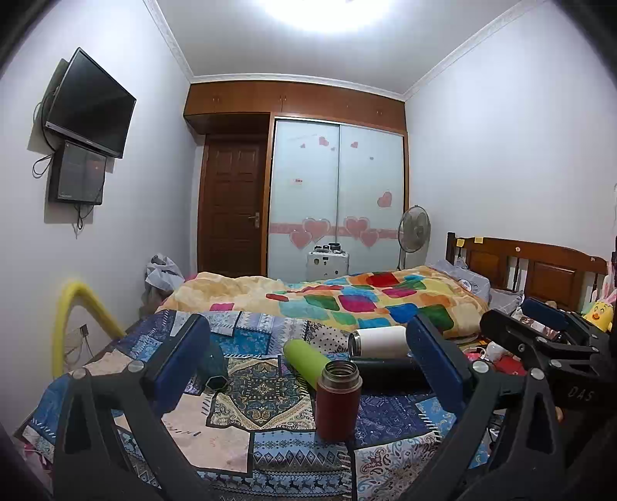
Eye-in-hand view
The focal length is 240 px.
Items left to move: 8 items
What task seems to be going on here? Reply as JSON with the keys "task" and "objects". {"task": "handling cup-like or bottle-like items on a cloth-covered surface", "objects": "cylindrical containers"}
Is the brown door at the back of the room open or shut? Shut
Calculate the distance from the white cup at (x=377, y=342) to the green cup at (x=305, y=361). 16.5 centimeters
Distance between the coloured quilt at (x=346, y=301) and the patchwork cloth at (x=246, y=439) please 80.5 centimeters
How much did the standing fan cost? The photo can't show what the fan cost, so I can't tell.
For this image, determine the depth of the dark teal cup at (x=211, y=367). 36.8 centimeters
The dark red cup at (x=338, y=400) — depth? 24.8 centimeters
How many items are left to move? 8 items
